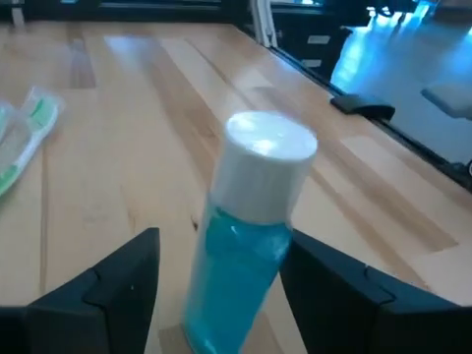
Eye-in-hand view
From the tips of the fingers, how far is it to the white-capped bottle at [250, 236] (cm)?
The gap is 3.1 cm.
